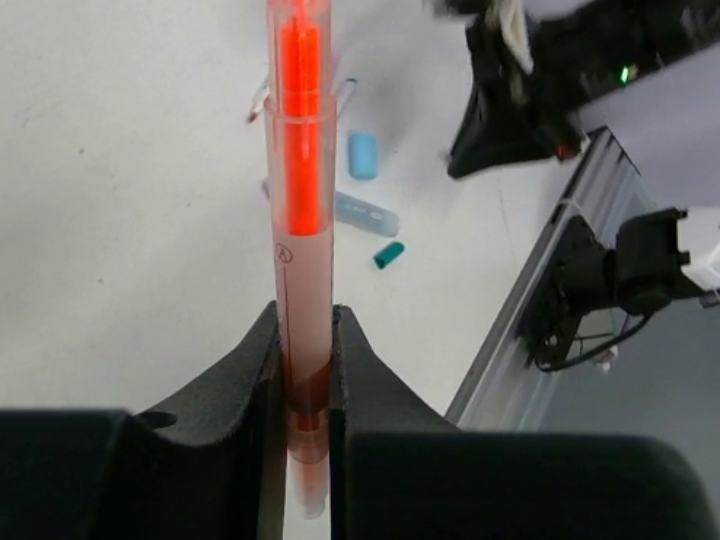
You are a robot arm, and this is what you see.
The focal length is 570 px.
Query: What's the camera depth reading for pixel (677, 419) in centimetres?
Result: 75.2 centimeters
Query: What's the camera depth reading for pixel (45, 384) in centimetres?
Result: 32.6 centimeters
Query: What's the camera depth reading for pixel (220, 44) in centimetres?
Result: 44.8 centimeters
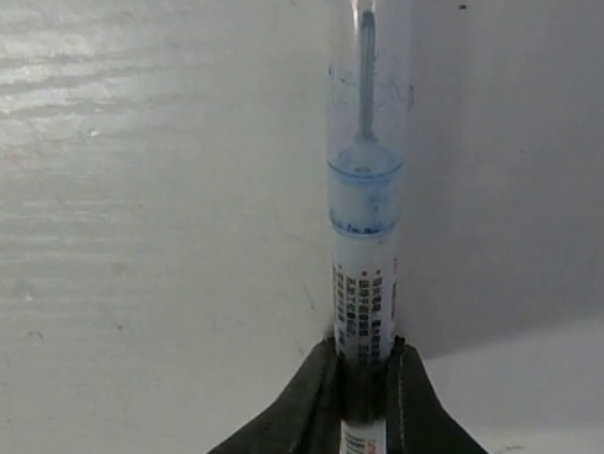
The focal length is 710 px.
Query: What's the camera depth reading for pixel (592, 315) in centimetres?
Result: 14.2 centimeters
Query: What's the camera depth reading for pixel (349, 413) in centimetres?
Result: 14.7 centimeters
Query: What's the camera depth reading for pixel (326, 245) in centimetres?
Result: 13.2 centimeters
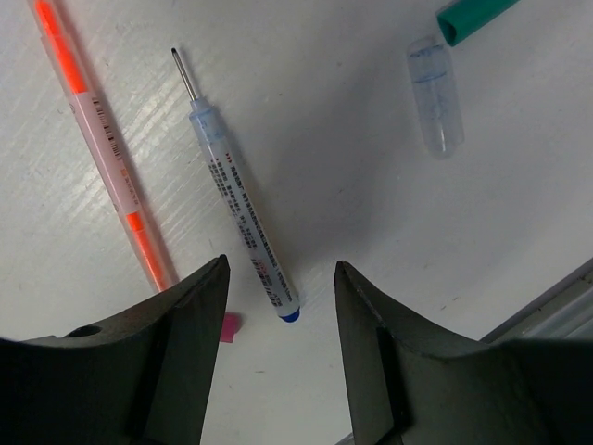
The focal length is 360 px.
Query: What's the camera depth reading for pixel (402, 95) in centimetres?
Result: 14.5 centimeters
Query: What's the camera depth reading for pixel (396, 162) in centimetres?
Result: 15.6 centimeters
Query: What's the camera depth reading for pixel (400, 86) in centimetres?
Result: 14.3 centimeters
